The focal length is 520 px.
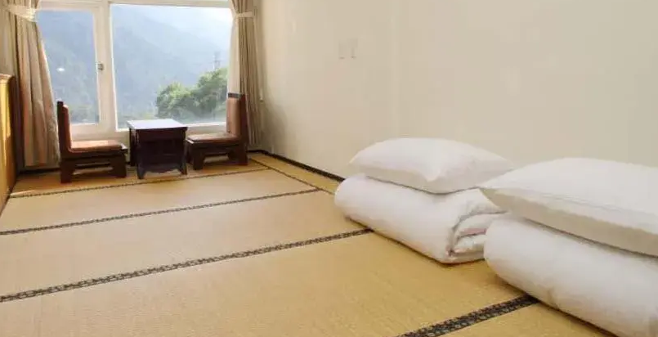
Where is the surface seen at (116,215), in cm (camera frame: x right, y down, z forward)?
(-126, 28, 308)

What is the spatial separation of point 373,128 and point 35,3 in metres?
3.08

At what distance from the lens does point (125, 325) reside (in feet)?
5.61

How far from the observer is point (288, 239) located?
259 cm

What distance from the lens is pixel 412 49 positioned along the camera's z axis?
3.21 m

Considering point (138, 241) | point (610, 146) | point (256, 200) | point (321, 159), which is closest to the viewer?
point (610, 146)

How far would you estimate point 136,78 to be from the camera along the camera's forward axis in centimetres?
512

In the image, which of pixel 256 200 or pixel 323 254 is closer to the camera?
pixel 323 254

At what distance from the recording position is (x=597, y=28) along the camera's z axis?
2.15 m

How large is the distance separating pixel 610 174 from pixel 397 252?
3.25ft

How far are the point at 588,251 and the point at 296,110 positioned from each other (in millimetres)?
3332

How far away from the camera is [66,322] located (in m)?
1.73

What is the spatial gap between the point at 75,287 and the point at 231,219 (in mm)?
1041

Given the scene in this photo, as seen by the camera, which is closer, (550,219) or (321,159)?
(550,219)

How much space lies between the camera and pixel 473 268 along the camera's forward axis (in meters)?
2.21

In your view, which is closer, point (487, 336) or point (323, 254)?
point (487, 336)

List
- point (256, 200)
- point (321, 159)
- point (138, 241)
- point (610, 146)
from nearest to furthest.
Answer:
1. point (610, 146)
2. point (138, 241)
3. point (256, 200)
4. point (321, 159)

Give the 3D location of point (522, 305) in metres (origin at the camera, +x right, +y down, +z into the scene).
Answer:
(0.68, 0.48, 1.85)

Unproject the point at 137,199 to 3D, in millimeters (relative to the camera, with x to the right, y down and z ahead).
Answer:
(-1280, 209, 3484)

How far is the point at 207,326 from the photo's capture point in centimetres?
169

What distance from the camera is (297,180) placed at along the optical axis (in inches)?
160

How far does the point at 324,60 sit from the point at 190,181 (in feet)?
4.71

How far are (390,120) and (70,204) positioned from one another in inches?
85.2
